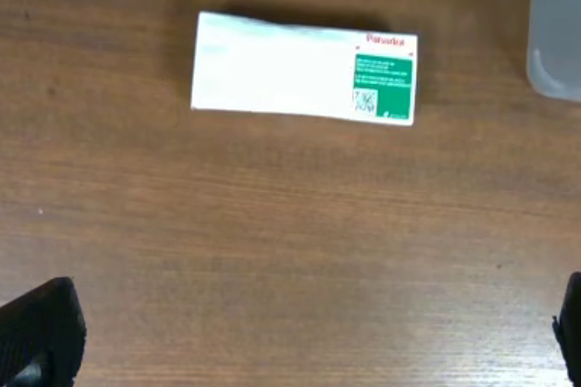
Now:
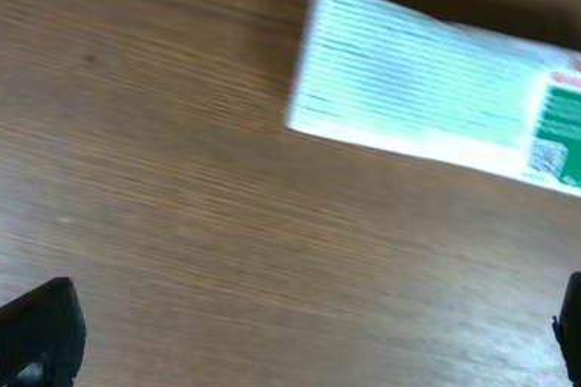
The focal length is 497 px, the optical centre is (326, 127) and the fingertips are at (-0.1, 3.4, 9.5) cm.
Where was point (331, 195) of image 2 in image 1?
[235, 163]
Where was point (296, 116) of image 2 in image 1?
[194, 98]
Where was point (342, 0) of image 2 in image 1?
[213, 20]
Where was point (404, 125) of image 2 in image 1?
[266, 91]
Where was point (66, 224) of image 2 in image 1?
[40, 215]
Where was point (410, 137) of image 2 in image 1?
[272, 99]
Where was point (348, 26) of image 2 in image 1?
[219, 36]
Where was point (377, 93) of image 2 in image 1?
[245, 74]
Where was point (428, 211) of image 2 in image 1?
[306, 164]
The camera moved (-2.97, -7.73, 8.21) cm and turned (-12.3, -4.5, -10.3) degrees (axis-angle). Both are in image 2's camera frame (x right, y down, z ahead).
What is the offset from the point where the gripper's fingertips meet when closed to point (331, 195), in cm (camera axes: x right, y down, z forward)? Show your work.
In image 1: (235, 163)
Lens distortion: small
With the camera's turn undone = (235, 163) rotated by (12.3, 4.5, 10.3) degrees = (279, 43)
Disparity in y = 43 − 195 = -152 px
Pixels from centre = 43 − 127 = -84 px
Depth = (focal length × move down − pixels from centre × move ahead) / disparity = (497 × (-7.73) − (-84) × 8.21) / (-152) = (-3841.81 − (-689.64)) / (-152) = -3152.17 / (-152) = 20.7 cm
Right of the camera = (x − centre x) × depth / focal length = (331 − 326) × 20.7 / 497 = 0.2 cm
Down from the camera = (y − centre y) × depth / focal length = (195 − 127) × 20.7 / 497 = 2.8 cm
Offset = (right, down, depth) − fingertips = (0.2, 2.8, 20.7) − (-0.1, 3.4, 9.5) = (0.3, -0.6, 11.2) cm
Between the fingers? no
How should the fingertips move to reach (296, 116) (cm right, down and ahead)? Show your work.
In image 1: (194, 98)
Lens distortion: small
With the camera's turn undone = (194, 98) rotated by (12.3, 4.5, 10.3) degrees = (248, -31)
Disparity in y = -31 − 116 = -147 px
Pixels from centre = -31 − 127 = -158 px
Depth = (focal length × move down − pixels from centre × move ahead) / disparity = (497 × (-7.73) − (-158) × 8.21) / (-147) = (-3841.81 − (-1297.18)) / (-147) = -2544.63 / (-147) = 17.3 cm
Right of the camera = (x − centre x) × depth / focal length = (296 − 326) × 17.3 / 497 = -1.0 cm
Down from the camera = (y − centre y) × depth / focal length = (116 − 127) × 17.3 / 497 = -0.4 cm
Offset = (right, down, depth) − fingertips = (-1.0, -0.4, 17.3) − (-0.1, 3.4, 9.5) = (-0.9, -3.8, 7.8) cm
Between the fingers? no
